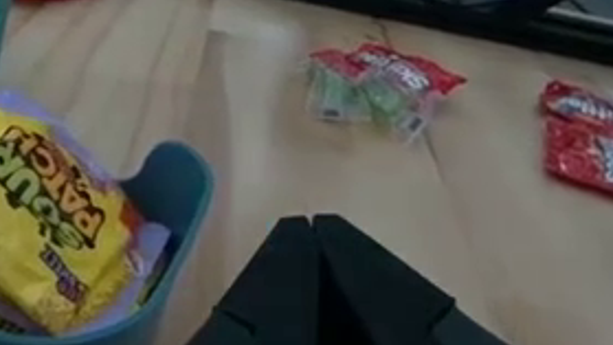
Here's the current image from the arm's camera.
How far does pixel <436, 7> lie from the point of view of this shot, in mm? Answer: Close to 632 mm.
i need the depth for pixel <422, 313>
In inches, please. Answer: Somewhere near 3 in.
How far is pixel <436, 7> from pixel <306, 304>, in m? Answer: About 0.59 m, straight-line.
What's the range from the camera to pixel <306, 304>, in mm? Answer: I'd estimate 78 mm.
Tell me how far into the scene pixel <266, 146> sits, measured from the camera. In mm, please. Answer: Close to 373 mm.
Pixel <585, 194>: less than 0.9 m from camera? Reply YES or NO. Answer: YES
